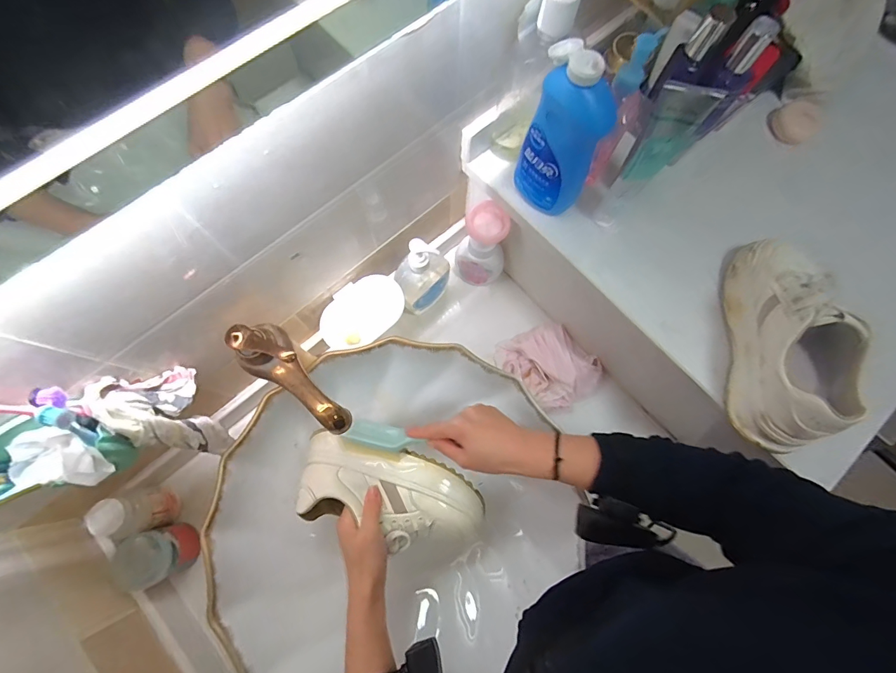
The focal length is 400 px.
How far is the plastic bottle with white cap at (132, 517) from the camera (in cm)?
58.1
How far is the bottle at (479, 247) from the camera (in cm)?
66.0
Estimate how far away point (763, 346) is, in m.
0.399
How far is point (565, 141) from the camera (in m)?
0.428
